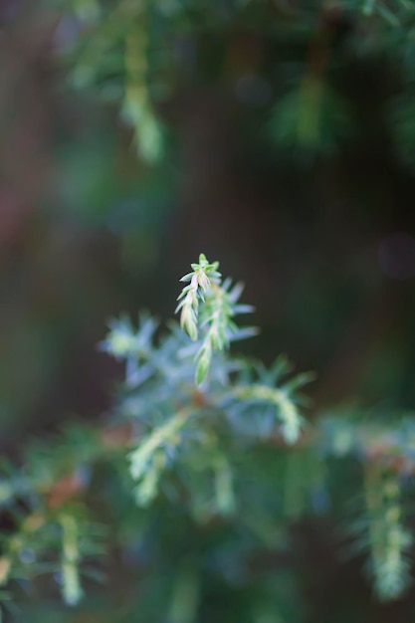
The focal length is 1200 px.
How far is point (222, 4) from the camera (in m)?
0.554
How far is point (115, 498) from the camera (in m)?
0.560
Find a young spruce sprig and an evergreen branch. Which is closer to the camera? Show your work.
Young spruce sprig: at (210, 312), depth ≈ 38.5 cm
Evergreen branch: at (70, 560), depth ≈ 44.0 cm
Comparison: 38.5 < 44.0
Closer to the camera: young spruce sprig
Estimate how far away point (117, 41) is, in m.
0.539
